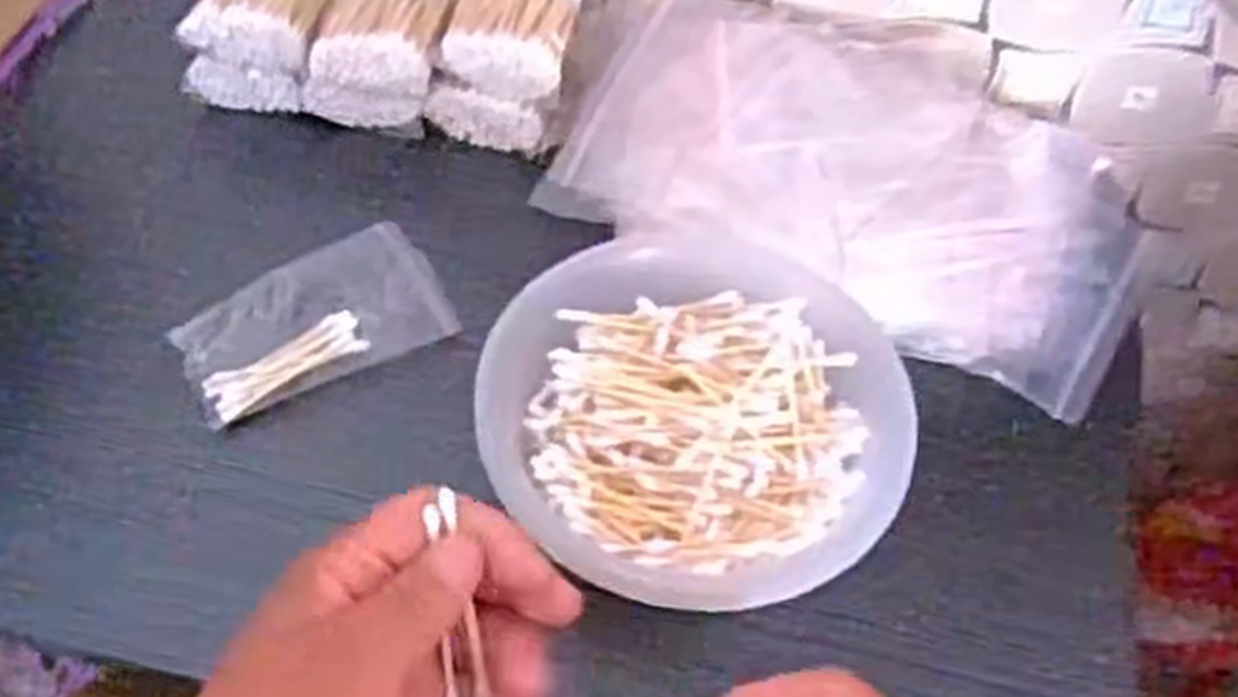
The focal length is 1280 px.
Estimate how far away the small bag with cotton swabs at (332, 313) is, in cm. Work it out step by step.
Opposite edges: (186, 376), (434, 269)
True size: about 12.6 cm
Size in pixels = sqrt((434 - 186)^2 + (376 - 269)^2) = 270 px
Depth = focal length * true size / size in pixels = 1280 * 12.6 / 270 = 59.7 cm
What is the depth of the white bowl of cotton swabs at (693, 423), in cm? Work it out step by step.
Opposite edges: (472, 414), (917, 414)
True size: about 18.3 cm
Size in pixels = 917 - 472 = 445 px
Depth = focal length * true size / size in pixels = 1280 * 18.3 / 445 = 52.6 cm
